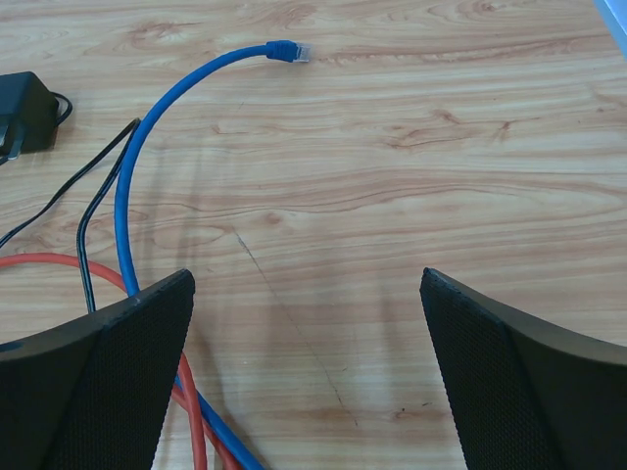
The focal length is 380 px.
The picture puts the spot at pixel (423, 453) at a depth of eighteen centimetres.
Looking through the camera, the spot at pixel (400, 189) is about twenty-four centimetres away.
Straight-line distance, the spot at pixel (423, 453) to the spot at pixel (542, 366): thirteen centimetres.
